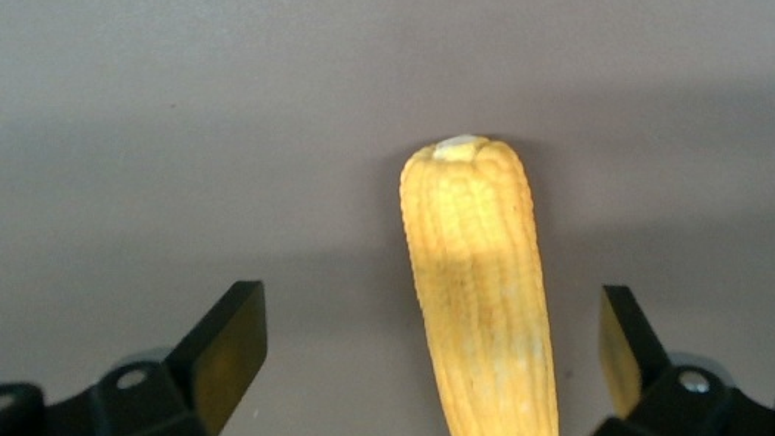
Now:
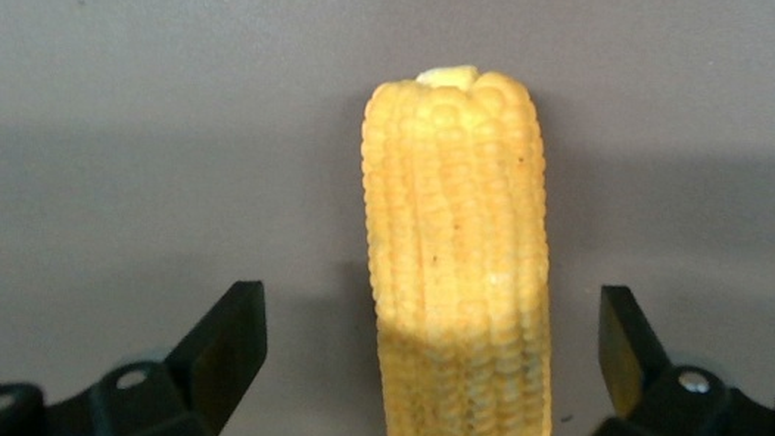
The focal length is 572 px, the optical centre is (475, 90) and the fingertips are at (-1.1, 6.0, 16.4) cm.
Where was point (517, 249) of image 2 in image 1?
[518, 269]
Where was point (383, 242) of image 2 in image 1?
[424, 271]
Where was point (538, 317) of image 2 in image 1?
[538, 312]
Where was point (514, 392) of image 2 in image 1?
[525, 363]
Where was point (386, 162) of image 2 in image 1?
[421, 218]
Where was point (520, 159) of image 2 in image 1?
[514, 207]
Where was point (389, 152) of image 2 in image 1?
[422, 211]
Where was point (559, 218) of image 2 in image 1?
[548, 236]
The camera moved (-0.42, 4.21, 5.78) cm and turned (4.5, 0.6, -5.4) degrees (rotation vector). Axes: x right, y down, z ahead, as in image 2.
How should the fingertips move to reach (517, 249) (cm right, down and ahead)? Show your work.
Same point in image 1: (518, 269)
Lens distortion: small
Without the rotation = (518, 269) rotated by (-4.5, -0.6, 5.4) degrees = (493, 323)
Shift in y = 323 - 249 = 74 px
Pixels from centre = 323 - 90 = 233 px
Depth = (focal length * move down - pixels from centre * move ahead) / shift = (572 * 4.21 - 233 * 5.78) / 74 = (2408.12 - 1346.74) / 74 = 1061.38 / 74 = 14.3 cm
Right of the camera = (x - centre x) * depth / focal length = (517 - 475) * 14.3 / 572 = 1.1 cm
Down from the camera = (y - centre y) * depth / focal length = (249 - 90) * 14.3 / 572 = 4.0 cm
From the fingertips = (right, down, depth) - fingertips = (1.1, 4.0, 14.3) - (-1.1, 6.0, 16.4) = (2.2, -2.0, -2.1) cm
Would closing now pinch that exact spot? no
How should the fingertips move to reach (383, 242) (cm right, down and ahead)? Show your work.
Same point in image 1: (424, 271)
Lens distortion: small
Without the rotation = (424, 271) rotated by (-4.5, -0.6, 5.4) degrees = (397, 316)
Shift in y = 316 - 242 = 74 px
Pixels from centre = 316 - 90 = 226 px
Depth = (focal length * move down - pixels from centre * move ahead) / shift = (572 * 4.21 - 226 * 5.78) / 74 = (2408.12 - 1306.28) / 74 = 1101.84 / 74 = 14.9 cm
Right of the camera = (x - centre x) * depth / focal length = (383 - 475) * 14.9 / 572 = -2.4 cm
Down from the camera = (y - centre y) * depth / focal length = (242 - 90) * 14.9 / 572 = 4.0 cm
From the fingertips = (right, down, depth) - fingertips = (-2.4, 4.0, 14.9) - (-1.1, 6.0, 16.4) = (-1.3, -2.0, -1.5) cm
Would closing now pinch that exact spot? no
